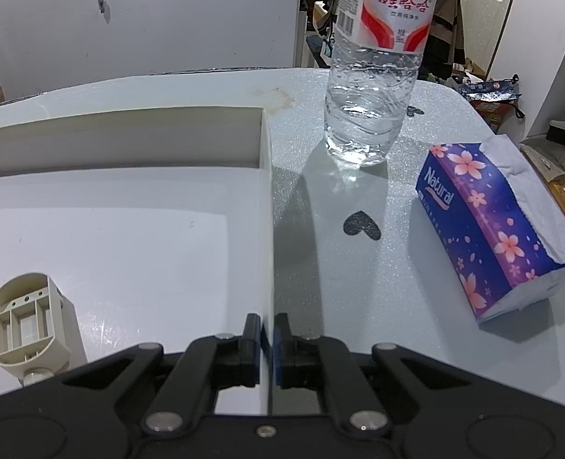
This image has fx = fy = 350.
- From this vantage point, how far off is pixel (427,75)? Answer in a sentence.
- I'd say 98.9 centimetres.
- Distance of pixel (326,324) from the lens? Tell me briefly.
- 18.9 centimetres from the camera.
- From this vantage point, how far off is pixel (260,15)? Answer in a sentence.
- That's 86.3 centimetres.
